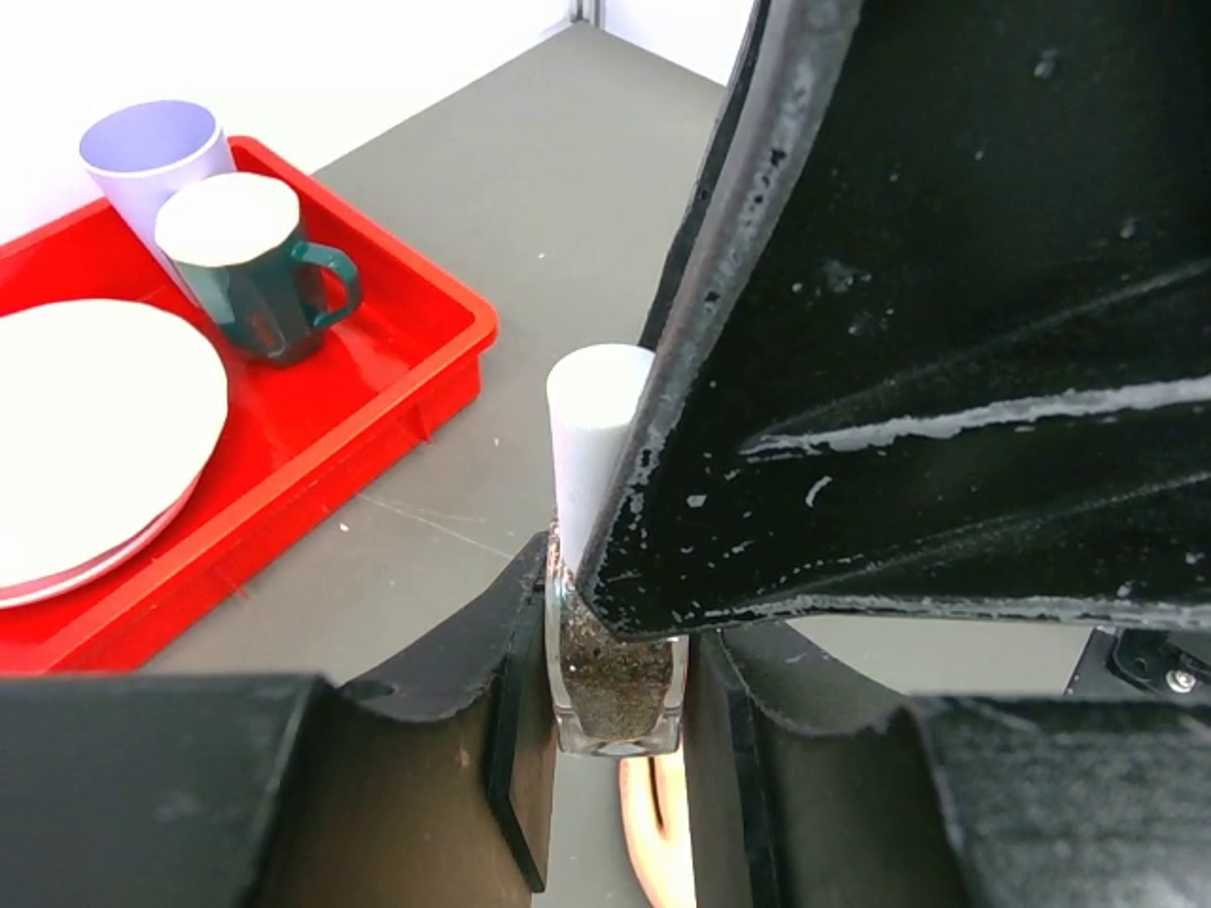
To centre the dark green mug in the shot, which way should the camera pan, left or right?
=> left
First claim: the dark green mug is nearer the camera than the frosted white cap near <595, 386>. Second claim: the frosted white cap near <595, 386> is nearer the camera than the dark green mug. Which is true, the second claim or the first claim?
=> the second claim
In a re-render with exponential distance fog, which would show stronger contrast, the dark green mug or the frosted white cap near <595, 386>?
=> the frosted white cap
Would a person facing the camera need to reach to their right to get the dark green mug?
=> yes
